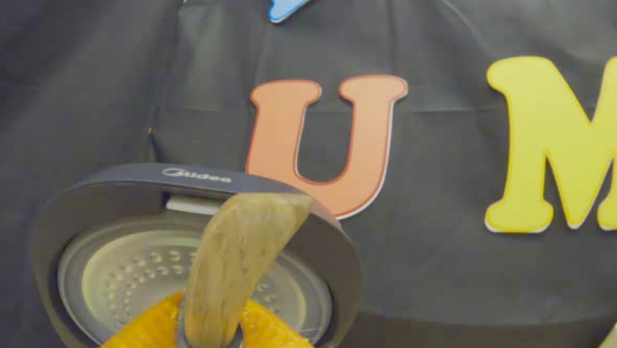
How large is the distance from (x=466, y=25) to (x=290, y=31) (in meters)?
0.400

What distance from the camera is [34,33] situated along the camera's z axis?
574 millimetres

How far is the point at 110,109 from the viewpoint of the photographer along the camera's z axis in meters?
0.732

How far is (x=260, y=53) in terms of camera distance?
0.729m

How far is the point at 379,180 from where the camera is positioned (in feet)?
1.874

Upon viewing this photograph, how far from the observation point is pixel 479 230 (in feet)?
1.599

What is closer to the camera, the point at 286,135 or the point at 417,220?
the point at 417,220

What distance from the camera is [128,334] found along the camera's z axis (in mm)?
92

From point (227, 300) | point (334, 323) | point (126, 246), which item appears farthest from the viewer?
point (334, 323)

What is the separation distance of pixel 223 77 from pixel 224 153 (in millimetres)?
216

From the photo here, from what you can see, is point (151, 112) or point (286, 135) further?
point (151, 112)

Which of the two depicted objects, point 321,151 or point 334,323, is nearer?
point 334,323

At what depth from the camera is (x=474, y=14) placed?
520mm

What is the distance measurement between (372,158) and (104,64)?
27.86 inches

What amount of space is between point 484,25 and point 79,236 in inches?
26.96

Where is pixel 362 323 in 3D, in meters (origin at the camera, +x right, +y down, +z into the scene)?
(0.112, 0.292, 0.533)

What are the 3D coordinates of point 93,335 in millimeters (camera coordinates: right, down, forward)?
(-151, 149, 191)

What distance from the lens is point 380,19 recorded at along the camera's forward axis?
61.3cm

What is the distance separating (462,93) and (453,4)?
0.209m

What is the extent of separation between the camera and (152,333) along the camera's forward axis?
96 millimetres

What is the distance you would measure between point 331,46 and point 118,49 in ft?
1.850

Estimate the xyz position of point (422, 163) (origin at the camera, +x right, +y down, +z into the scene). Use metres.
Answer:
(0.195, -0.015, 0.546)

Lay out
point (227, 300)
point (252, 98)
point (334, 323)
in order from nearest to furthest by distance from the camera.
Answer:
point (227, 300)
point (334, 323)
point (252, 98)
